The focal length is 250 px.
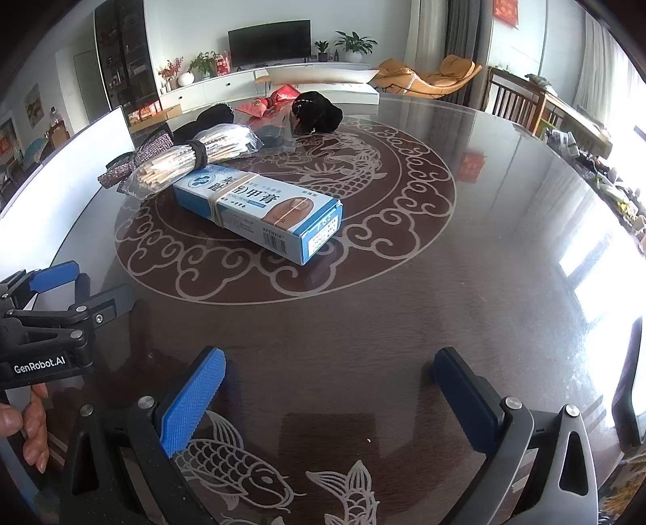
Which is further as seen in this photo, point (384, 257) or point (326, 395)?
point (384, 257)

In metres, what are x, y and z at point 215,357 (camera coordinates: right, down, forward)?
(-0.048, 0.035, 0.096)

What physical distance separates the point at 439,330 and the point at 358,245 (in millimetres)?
70

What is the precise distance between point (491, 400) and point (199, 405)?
10.5cm

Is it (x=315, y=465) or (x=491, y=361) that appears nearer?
(x=315, y=465)

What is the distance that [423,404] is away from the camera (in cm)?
9.7

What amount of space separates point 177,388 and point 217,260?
93 millimetres

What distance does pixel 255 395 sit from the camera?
10.1 centimetres

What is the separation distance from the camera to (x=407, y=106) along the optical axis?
0.37m

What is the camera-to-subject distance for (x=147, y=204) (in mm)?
192

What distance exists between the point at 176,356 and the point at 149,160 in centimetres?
15.3

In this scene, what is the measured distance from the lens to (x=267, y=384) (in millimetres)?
104

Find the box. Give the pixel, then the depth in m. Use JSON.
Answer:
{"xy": [258, 210], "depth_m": 0.134}

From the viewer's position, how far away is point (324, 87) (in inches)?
13.75

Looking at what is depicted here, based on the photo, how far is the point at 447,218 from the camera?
171 mm

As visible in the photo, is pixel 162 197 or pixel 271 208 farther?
pixel 162 197

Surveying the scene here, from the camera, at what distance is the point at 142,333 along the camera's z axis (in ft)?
0.38

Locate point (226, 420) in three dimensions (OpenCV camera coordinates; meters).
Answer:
(-0.045, 0.065, 0.093)
